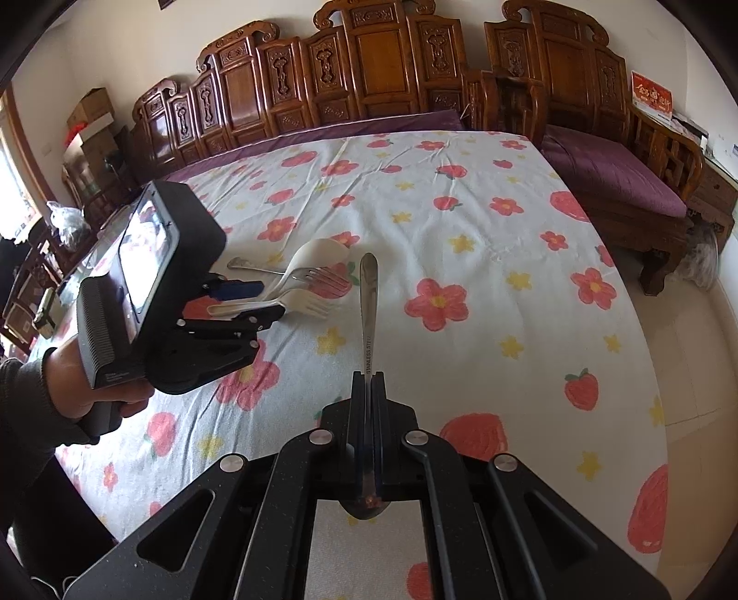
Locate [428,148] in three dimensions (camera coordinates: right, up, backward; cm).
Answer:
(11.3, 30.0, -45.5)

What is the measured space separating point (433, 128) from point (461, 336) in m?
0.88

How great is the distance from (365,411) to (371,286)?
0.230 ft

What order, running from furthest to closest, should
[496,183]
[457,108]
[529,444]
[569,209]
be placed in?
[457,108] → [496,183] → [569,209] → [529,444]

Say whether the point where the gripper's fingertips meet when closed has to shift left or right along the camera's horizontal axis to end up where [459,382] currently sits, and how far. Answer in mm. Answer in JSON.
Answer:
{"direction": "right", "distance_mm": 67}

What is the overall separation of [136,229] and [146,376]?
3.43 inches

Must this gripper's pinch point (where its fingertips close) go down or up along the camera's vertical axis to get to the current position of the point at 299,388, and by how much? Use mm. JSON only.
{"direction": "down", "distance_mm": 25}

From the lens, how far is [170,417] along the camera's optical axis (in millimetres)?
216

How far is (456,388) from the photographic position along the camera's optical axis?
0.642 ft

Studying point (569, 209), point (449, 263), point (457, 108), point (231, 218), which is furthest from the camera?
point (457, 108)

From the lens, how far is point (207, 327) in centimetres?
17.9

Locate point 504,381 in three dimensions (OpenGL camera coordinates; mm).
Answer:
(103, -52, -191)

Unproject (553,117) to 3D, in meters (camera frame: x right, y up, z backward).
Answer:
(0.784, 0.813, -0.790)

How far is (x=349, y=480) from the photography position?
2.64 inches

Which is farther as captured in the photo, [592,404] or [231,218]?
[231,218]

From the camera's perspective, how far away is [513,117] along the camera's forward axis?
0.64 m

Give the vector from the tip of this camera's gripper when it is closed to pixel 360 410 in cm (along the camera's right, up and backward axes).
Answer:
(-0.4, 0.2, 3.3)

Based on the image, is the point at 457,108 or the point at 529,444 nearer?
the point at 529,444

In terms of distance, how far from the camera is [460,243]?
286 millimetres

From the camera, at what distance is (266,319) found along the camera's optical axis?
23.9 cm

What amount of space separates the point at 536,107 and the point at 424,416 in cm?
71.8

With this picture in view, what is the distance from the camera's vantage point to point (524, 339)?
8.17 inches

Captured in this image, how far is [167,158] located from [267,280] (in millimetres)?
1802

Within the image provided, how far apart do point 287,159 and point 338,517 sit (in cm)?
63.1

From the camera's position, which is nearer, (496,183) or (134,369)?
(134,369)

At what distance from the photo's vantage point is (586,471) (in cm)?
13.2

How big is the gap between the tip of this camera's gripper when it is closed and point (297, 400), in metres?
0.10
